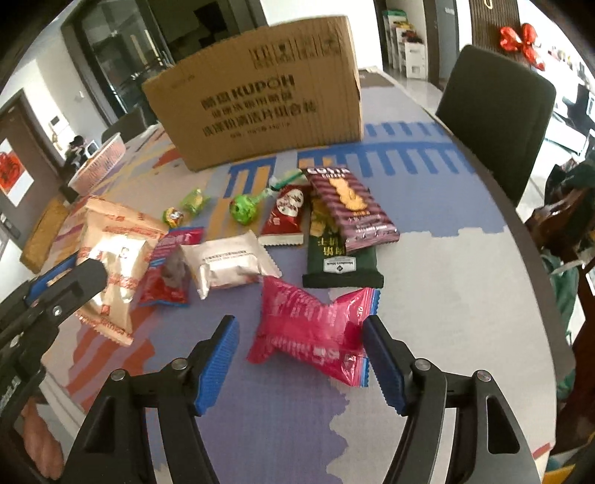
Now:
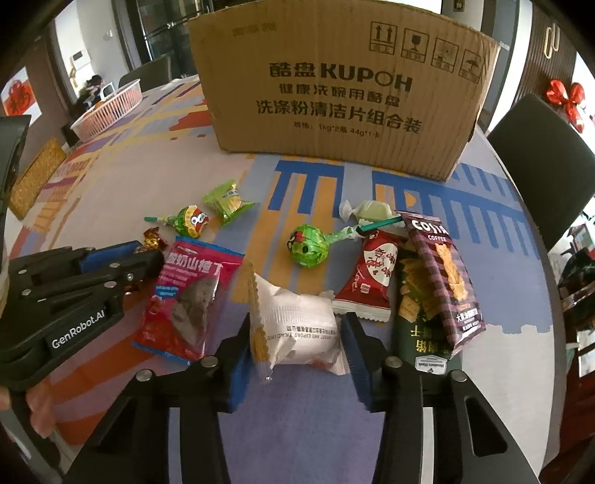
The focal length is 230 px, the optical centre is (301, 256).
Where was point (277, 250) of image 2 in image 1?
[228, 219]
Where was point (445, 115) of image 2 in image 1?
[329, 89]
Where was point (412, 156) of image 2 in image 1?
[322, 130]
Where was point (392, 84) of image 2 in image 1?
[281, 84]
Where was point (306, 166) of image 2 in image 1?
[249, 164]
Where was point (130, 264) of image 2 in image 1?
moved
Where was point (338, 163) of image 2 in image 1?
[272, 155]
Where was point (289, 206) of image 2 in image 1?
[237, 192]
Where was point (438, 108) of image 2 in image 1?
[321, 86]
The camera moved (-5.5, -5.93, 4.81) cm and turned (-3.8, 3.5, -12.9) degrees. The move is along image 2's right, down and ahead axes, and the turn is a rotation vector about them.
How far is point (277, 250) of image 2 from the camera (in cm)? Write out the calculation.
Same point in image 1: (228, 219)
Lens distortion: small
With the camera's turn undone = (228, 219) rotated by (3.8, -3.5, 12.9) degrees = (223, 185)
Disparity in y = 185 - 250 = -65 px
Pixels from centre = 185 - 256 = -71 px
Depth = (focal length · move down - pixels from centre · move ahead) / disparity = (230 · (-5.93) - (-71) · 4.81) / (-65) = (-1363.9 - (-341.51)) / (-65) = -1022.39 / (-65) = 15.7 cm
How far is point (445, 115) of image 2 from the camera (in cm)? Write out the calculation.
Same point in image 1: (329, 89)
Lens distortion: too large to triangulate
Depth by eye ≈ 12.3 cm
